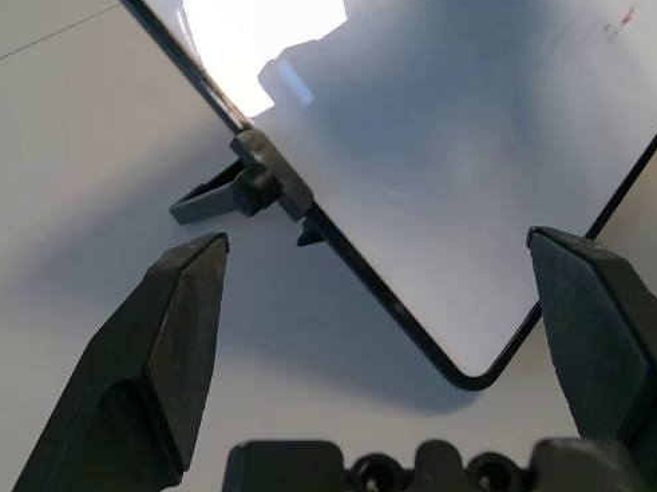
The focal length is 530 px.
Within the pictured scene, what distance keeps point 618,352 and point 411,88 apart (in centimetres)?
5.9

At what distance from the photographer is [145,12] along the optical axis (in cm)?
7.7

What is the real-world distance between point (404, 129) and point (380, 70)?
11 millimetres

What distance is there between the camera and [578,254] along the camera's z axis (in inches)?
2.73

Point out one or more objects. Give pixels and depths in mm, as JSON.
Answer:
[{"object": "small black side knob", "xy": [262, 179], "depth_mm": 76}]

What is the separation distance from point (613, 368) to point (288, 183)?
4.8 cm

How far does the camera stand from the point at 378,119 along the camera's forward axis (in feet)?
0.304

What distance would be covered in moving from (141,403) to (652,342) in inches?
2.10

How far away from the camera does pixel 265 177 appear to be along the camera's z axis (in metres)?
0.077

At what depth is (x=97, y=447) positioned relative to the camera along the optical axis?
50mm

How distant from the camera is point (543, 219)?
0.106 metres

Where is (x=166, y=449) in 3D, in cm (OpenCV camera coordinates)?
(-1.8, 2.3, 6.1)

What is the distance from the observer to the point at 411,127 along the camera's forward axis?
95 millimetres

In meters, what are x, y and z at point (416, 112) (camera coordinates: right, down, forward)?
(0.016, -0.025, 0.096)

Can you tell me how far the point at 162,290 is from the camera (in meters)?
0.064
